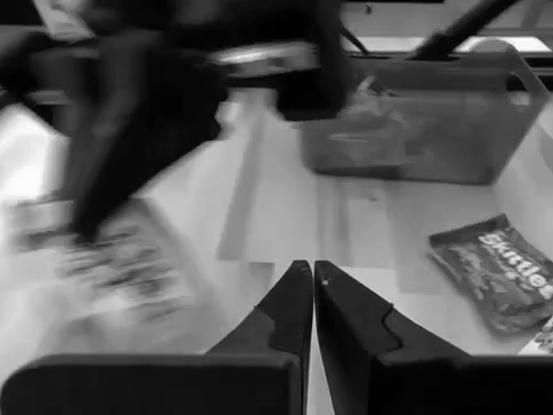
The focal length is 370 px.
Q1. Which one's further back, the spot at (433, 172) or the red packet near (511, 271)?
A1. spot at (433, 172)

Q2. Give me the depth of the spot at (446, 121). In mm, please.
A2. 292

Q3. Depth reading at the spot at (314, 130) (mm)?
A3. 319

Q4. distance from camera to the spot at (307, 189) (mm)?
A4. 330

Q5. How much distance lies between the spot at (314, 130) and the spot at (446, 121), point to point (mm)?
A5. 105

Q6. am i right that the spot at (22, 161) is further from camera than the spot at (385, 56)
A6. No.

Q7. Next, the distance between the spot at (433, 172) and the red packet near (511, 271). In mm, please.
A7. 109

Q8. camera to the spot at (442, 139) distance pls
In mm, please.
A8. 302

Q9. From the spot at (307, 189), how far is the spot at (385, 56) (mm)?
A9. 281

